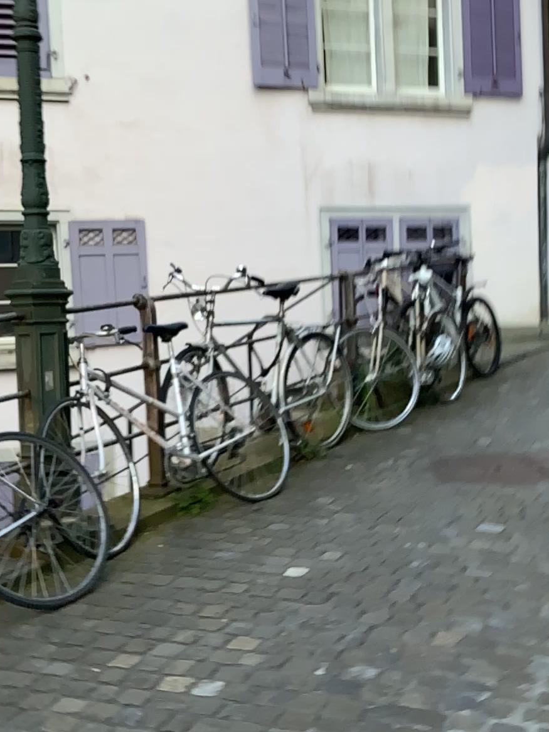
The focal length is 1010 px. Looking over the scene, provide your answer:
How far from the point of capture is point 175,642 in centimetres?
321

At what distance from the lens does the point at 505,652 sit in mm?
3015

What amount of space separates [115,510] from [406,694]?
2093 mm

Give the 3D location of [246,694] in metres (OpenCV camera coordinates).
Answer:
(-0.08, 0.91, 2.84)

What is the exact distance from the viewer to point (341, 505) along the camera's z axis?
462 centimetres

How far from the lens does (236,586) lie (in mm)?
3674

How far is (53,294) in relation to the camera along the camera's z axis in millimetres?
4103

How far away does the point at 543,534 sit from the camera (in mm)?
4065

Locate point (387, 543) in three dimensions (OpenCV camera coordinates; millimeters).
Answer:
(456, 715, 4057)

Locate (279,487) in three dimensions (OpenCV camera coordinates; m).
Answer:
(0.03, 0.60, 4.99)

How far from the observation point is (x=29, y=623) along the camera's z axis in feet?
11.3

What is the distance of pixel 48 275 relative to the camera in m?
4.11

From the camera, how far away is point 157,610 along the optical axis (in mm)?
3485
